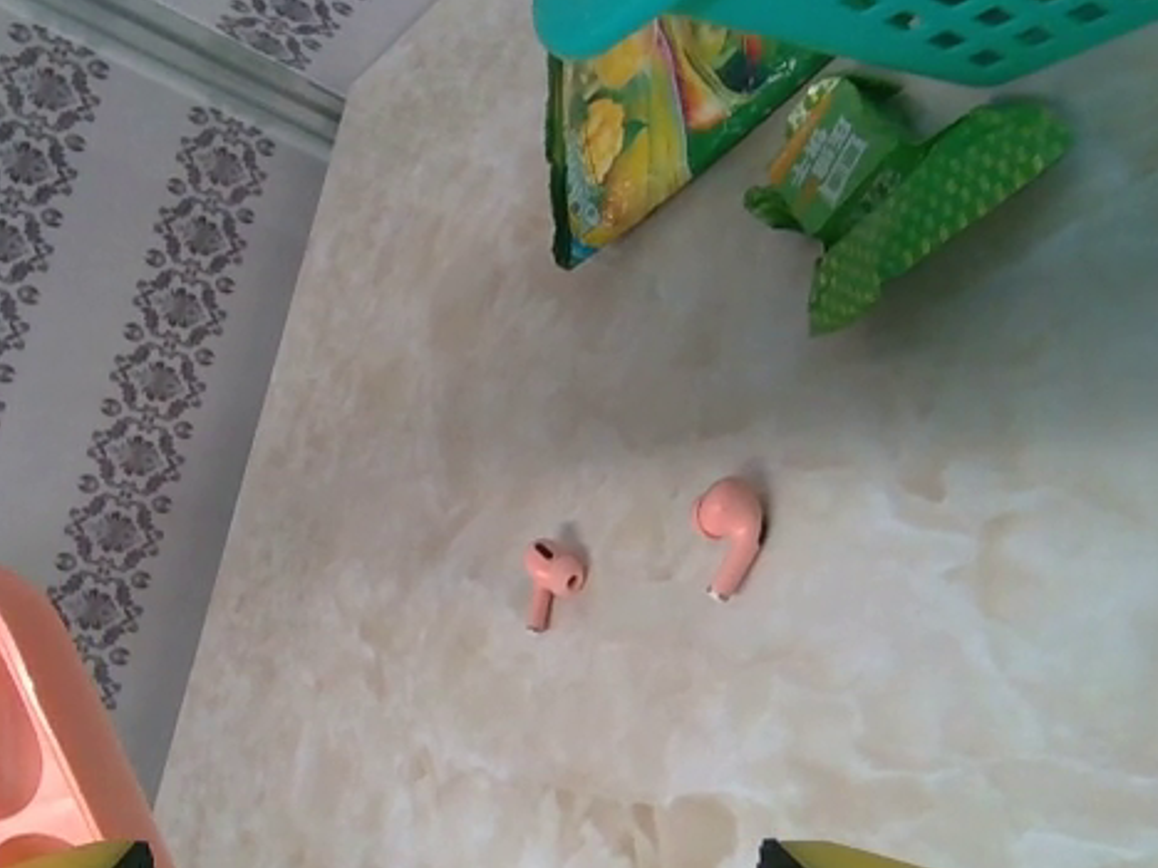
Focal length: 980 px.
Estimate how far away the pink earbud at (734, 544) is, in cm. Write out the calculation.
Physical span ~ 2.7 cm
Opposite edges: (720, 482), (743, 581)
Span in the image = sqrt((743 - 720)**2 + (581 - 482)**2) = 102 px
Depth = focal length * physical span / span in the image = 980 * 2.7 / 102 = 25.9 cm
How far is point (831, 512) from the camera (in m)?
0.241
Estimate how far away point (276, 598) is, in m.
0.582
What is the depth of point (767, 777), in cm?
23.7
